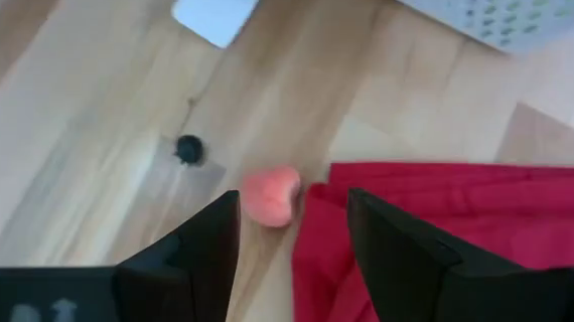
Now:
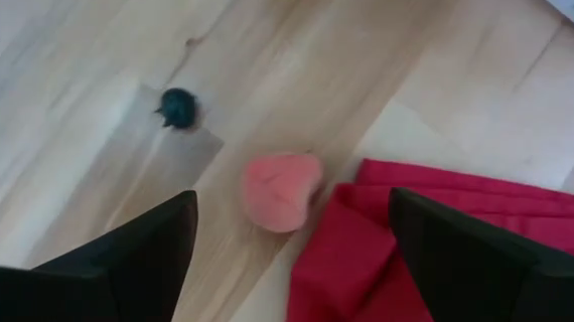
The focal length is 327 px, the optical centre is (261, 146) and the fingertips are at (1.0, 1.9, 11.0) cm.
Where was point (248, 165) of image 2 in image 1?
[245, 182]
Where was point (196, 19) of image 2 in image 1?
[193, 83]
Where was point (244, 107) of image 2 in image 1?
[237, 140]
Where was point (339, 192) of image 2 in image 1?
[315, 191]
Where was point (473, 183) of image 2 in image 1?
[420, 168]
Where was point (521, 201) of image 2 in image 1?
[460, 176]
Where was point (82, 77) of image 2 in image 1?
[118, 139]
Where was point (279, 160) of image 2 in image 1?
[266, 173]
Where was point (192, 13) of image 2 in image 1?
[190, 79]
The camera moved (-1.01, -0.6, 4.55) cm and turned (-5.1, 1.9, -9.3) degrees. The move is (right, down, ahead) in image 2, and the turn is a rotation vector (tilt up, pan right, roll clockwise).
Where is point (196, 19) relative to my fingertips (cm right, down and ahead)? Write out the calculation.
In image 1: (193, 83)
Lens distortion: small
Corrected for the turn = (193, 83) rotated by (5.1, -1.9, 9.3) degrees = (194, 40)
Disparity in y = 40 - 19 = 21 px
Pixels from centre = 40 - 146 = -106 px
Depth = (focal length · move down - pixels from centre · move ahead) / disparity = (327 · (-0.6) - (-106) · 4.55) / 21 = (-196.2 - (-482.3)) / 21 = 286.1 / 21 = 13.6 cm
Right of the camera = (x - centre x) · depth / focal length = (196 - 261) · 13.6 / 327 = -2.7 cm
Down from the camera = (y - centre y) · depth / focal length = (19 - 146) · 13.6 / 327 = -5.3 cm
From the fingertips = (right, down, depth) - fingertips = (-2.7, -5.3, 13.6) - (1.0, 1.9, 11.0) = (-3.7, -7.2, 2.6) cm
Would closing now pinch that exact spot? no
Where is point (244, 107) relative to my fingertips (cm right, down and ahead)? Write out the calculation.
In image 1: (237, 140)
Lens distortion: small
Corrected for the turn = (237, 140) rotated by (5.1, -1.9, 9.3) degrees = (230, 106)
Disparity in x = 230 - 244 = -14 px
Pixels from centre = 230 - 261 = -31 px
Depth = (focal length · move right - pixels from centre · move ahead) / disparity = (327 · (-1.01) - (-31) · 4.55) / (-14) = (-330.27 - (-141.05)) / (-14) = -189.22 / (-14) = 13.5 cm
Right of the camera = (x - centre x) · depth / focal length = (244 - 261) · 13.5 / 327 = -0.7 cm
Down from the camera = (y - centre y) · depth / focal length = (107 - 146) · 13.5 / 327 = -1.6 cm
From the fingertips = (right, down, depth) - fingertips = (-0.7, -1.6, 13.5) - (1.0, 1.9, 11.0) = (-1.7, -3.5, 2.5) cm
Would closing now pinch that exact spot? no
